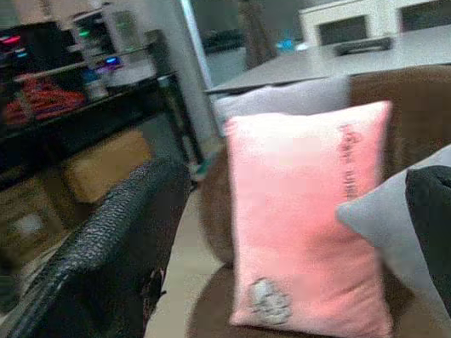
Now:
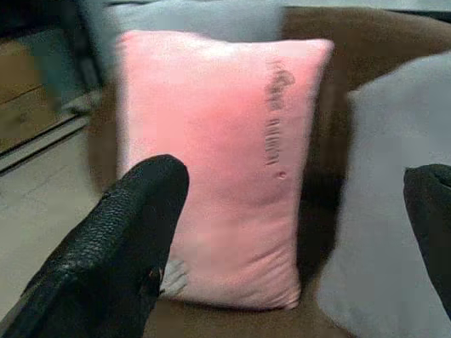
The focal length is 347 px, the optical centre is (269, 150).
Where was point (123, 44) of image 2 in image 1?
[228, 128]
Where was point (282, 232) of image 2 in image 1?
[366, 268]
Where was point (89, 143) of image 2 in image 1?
[203, 205]
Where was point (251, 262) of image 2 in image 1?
[342, 295]
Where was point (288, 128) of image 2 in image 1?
[362, 177]
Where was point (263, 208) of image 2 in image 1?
[347, 246]
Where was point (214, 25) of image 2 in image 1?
[293, 102]
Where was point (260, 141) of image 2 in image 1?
[340, 190]
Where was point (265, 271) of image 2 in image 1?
[355, 303]
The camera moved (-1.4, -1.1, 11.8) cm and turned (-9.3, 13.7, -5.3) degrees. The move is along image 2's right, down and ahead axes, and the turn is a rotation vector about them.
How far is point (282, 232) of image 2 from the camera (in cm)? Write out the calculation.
Same point in image 1: (366, 268)
Lens distortion: small
Corrected for the turn = (366, 268) rotated by (9.3, -13.7, 5.3) degrees = (271, 209)
Disparity in y = 209 - 232 = -23 px
Pixels from centre = 209 - 150 = 59 px
Depth = (focal length × move down - pixels from centre × move ahead) / disparity = (347 × (-1.1) - 59 × 11.8) / (-23) = (-381.7 - 696.2) / (-23) = -1077.9 / (-23) = 46.9 cm
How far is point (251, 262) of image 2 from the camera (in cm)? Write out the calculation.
Same point in image 1: (342, 295)
Lens distortion: small
Corrected for the turn = (342, 295) rotated by (9.3, -13.7, 5.3) degrees = (246, 233)
Disparity in y = 233 - 262 = -29 px
Pixels from centre = 233 - 150 = 83 px
Depth = (focal length × move down - pixels from centre × move ahead) / disparity = (347 × (-1.1) - 83 × 11.8) / (-29) = (-381.7 - 979.4) / (-29) = -1361.1 / (-29) = 46.9 cm
